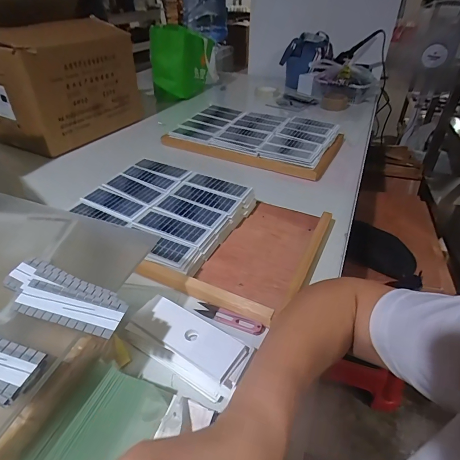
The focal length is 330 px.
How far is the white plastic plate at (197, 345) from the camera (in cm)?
41.6
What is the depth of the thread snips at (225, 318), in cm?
48.1
